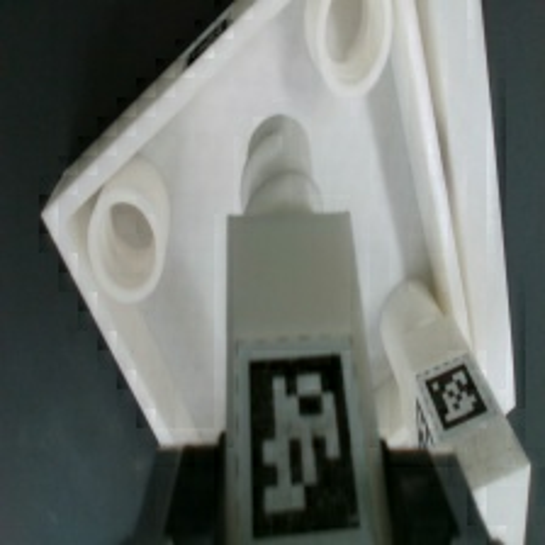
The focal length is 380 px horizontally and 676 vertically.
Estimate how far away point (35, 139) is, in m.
0.187
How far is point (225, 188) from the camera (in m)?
0.204
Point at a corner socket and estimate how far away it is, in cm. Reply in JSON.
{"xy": [122, 232], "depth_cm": 19.7}
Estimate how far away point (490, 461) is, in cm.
15.9
